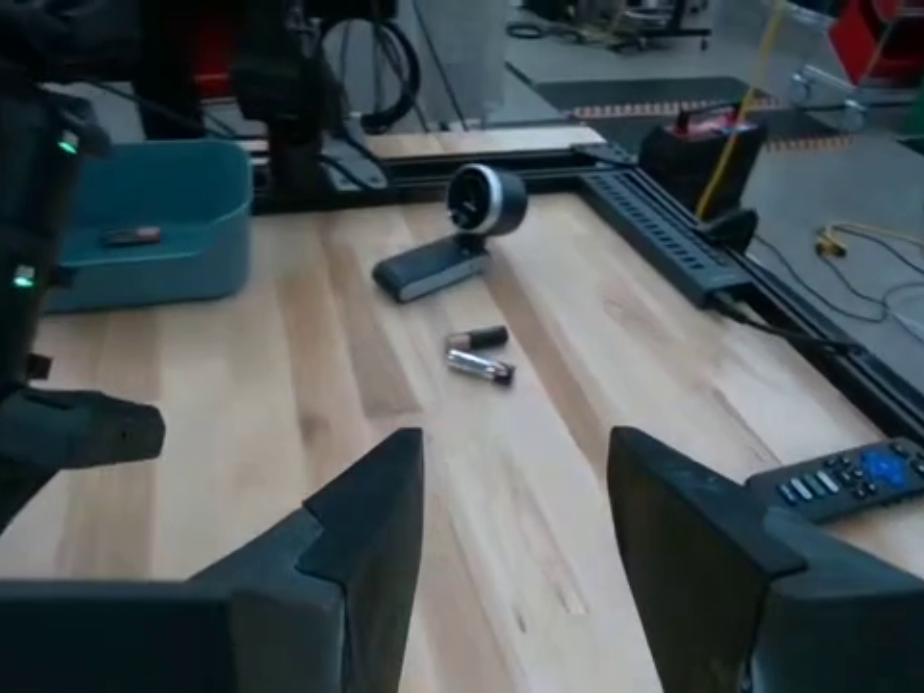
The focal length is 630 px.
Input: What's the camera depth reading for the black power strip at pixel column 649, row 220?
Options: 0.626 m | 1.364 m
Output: 0.626 m
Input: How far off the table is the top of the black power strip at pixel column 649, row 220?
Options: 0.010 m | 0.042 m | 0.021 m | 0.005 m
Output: 0.021 m
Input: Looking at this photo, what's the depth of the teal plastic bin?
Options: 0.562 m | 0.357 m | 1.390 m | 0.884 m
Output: 0.562 m
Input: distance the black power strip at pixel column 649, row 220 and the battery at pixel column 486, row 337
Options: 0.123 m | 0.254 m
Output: 0.254 m
